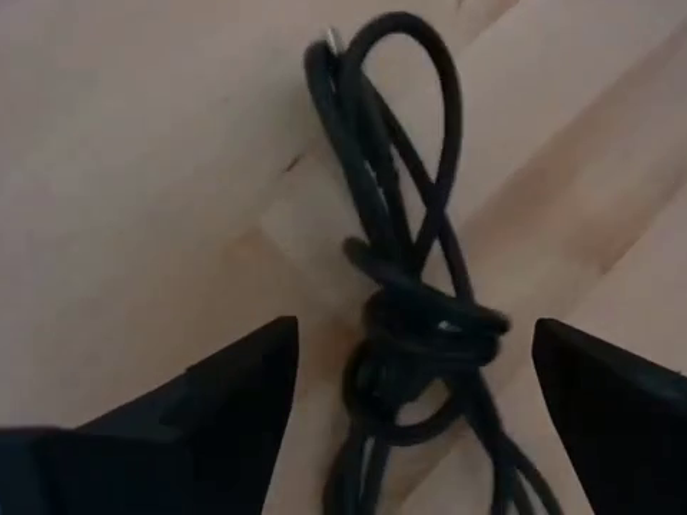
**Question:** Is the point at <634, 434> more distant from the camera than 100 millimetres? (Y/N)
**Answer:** N

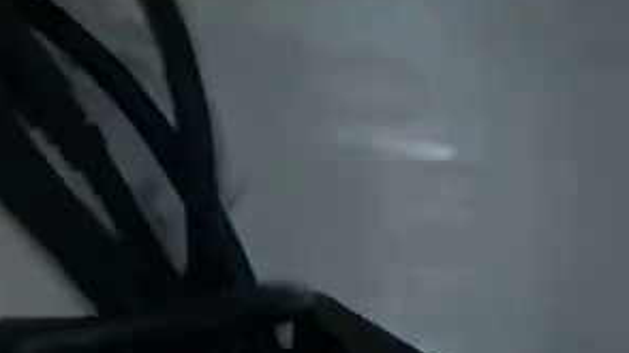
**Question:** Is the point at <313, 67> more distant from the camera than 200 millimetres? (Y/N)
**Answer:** N

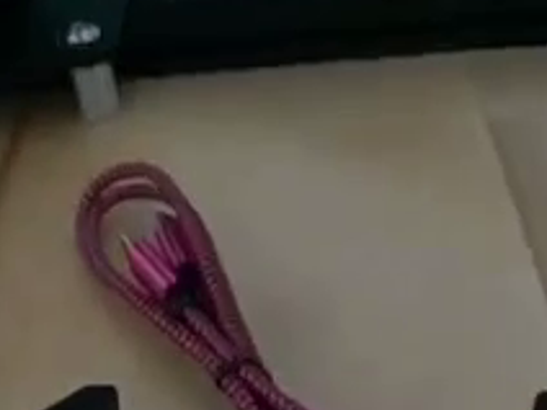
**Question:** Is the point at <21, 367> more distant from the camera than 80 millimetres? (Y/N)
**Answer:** Y

